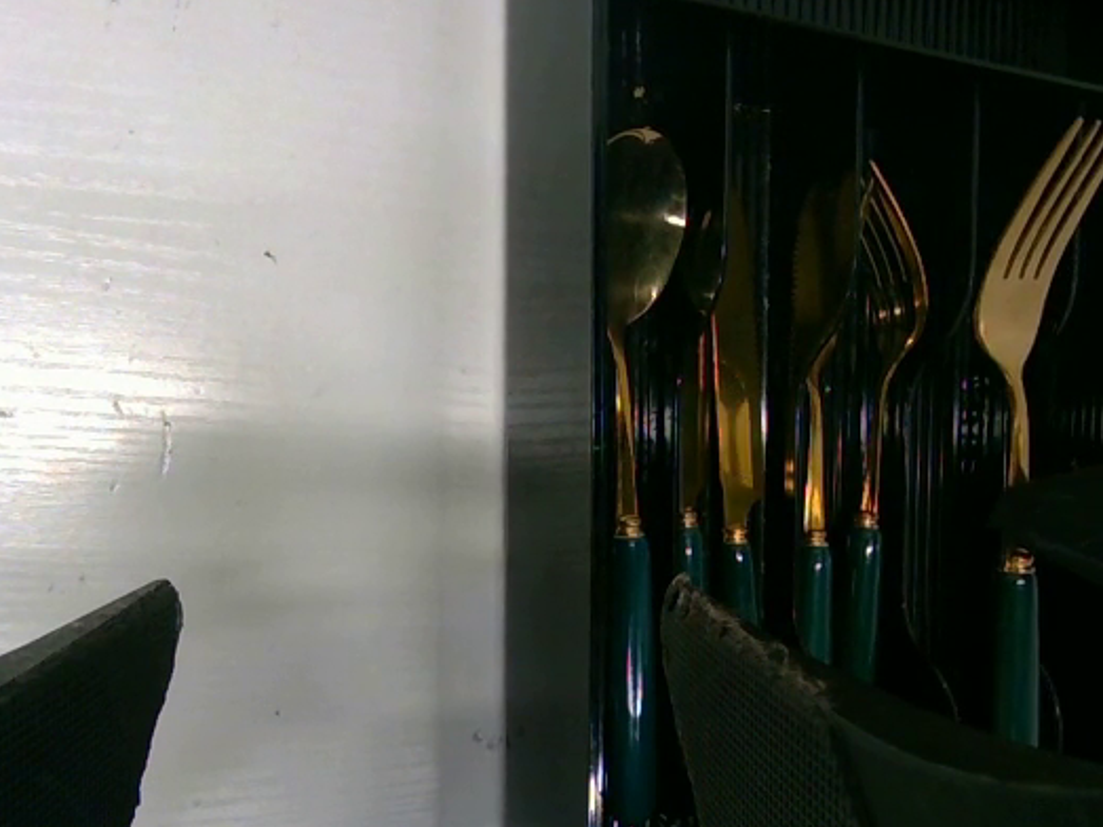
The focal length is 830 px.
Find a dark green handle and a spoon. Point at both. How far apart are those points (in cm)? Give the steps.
Dark green handle: at (629, 733), depth ~ 22.4 cm
Spoon: at (644, 188), depth ~ 20.1 cm
Difference in the image plane ~ 13.9 cm
Depth difference = 22.4 - 20.1 = 2.3 cm
Distance = sqrt(difference in the image plane**2 + depth difference**2) = sqrt(13.9**2 + 2.3**2) = 14.1 cm
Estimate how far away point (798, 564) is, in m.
0.25
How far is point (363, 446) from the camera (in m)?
0.22
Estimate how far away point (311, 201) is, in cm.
21.0
